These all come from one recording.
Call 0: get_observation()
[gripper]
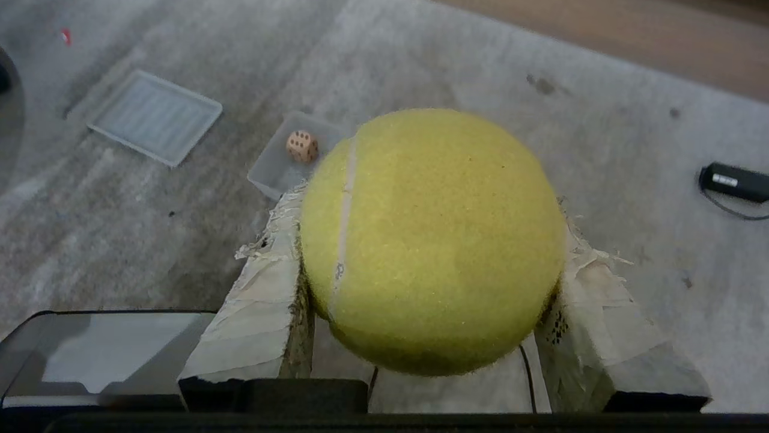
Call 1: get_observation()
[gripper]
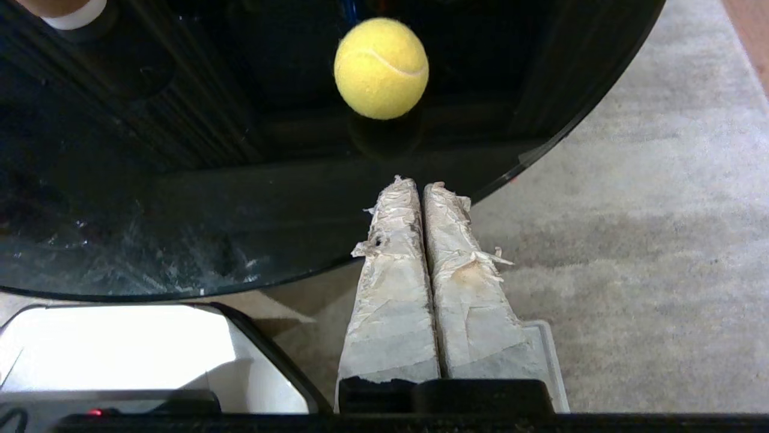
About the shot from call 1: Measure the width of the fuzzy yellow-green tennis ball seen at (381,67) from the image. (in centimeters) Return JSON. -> {"value_cm": 6.4}
